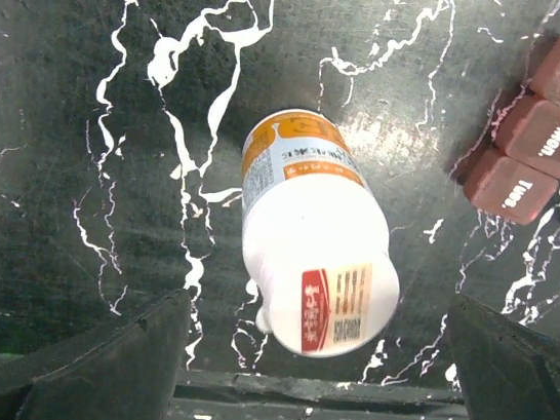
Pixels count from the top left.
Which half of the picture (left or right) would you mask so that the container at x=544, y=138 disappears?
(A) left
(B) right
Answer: B
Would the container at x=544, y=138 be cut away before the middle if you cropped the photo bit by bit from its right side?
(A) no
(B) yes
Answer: B
